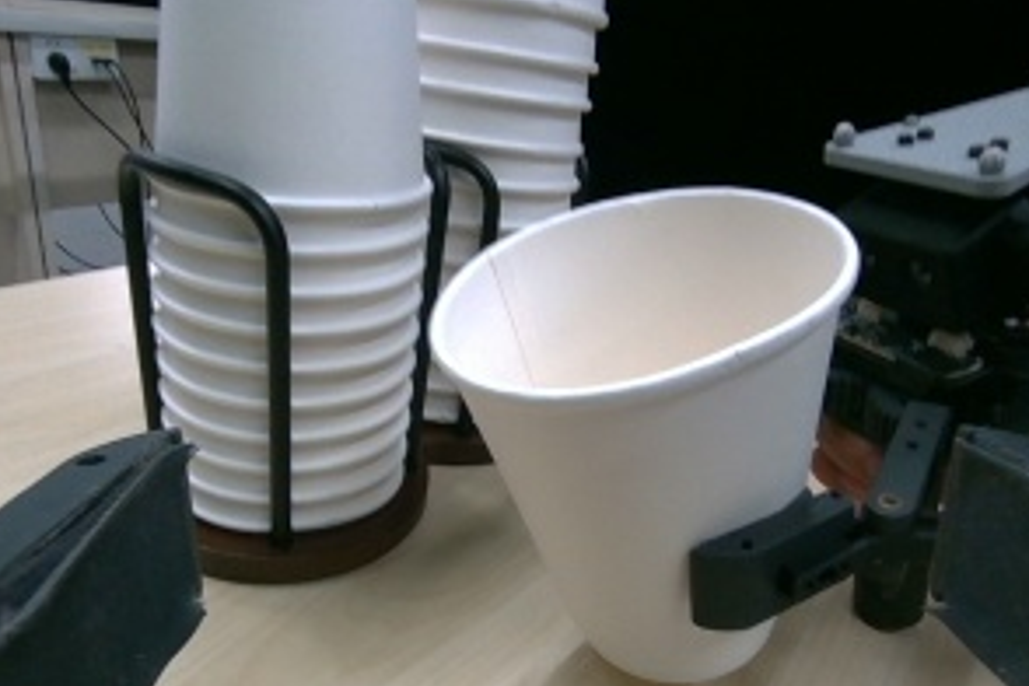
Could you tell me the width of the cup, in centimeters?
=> 8.2 cm
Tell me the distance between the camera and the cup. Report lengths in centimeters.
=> 14.3 cm
